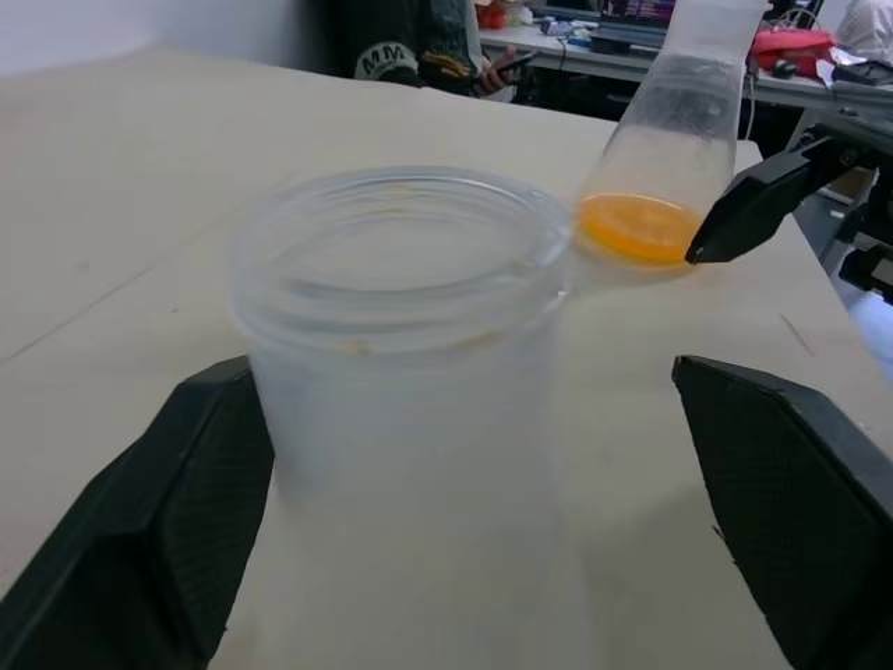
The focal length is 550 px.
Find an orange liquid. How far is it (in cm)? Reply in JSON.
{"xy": [641, 228], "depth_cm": 33.2}
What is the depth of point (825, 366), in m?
0.29
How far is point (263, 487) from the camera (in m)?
0.08
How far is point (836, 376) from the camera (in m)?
0.28
